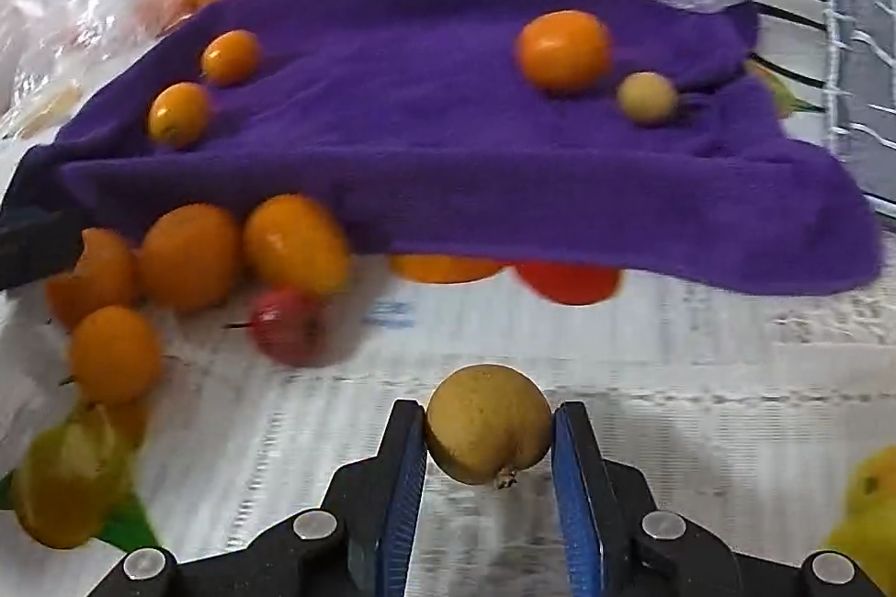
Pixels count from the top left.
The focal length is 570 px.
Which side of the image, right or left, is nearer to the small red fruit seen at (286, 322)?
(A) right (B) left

B

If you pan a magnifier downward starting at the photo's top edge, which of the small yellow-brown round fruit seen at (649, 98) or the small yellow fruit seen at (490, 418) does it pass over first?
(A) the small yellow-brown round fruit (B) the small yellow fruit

A

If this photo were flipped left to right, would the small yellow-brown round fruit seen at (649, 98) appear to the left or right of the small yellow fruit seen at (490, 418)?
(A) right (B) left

B

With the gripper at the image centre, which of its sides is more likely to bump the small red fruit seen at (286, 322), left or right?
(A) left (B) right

A

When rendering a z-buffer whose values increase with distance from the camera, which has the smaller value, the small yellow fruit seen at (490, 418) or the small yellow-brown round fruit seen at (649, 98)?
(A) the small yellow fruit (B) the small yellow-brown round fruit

A

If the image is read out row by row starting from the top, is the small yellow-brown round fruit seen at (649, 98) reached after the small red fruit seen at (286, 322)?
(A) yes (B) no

B

